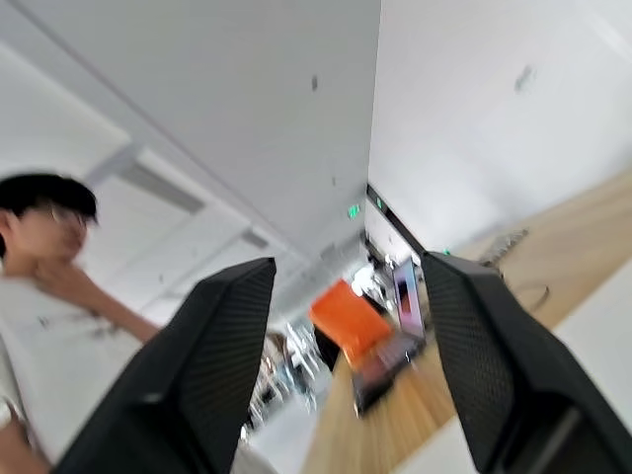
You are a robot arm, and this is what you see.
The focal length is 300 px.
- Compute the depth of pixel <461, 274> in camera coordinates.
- around 73 mm
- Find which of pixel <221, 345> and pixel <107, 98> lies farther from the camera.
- pixel <107, 98>
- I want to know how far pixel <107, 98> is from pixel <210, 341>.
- around 1494 mm
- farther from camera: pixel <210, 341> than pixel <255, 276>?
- no
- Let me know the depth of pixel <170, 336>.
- around 60 mm
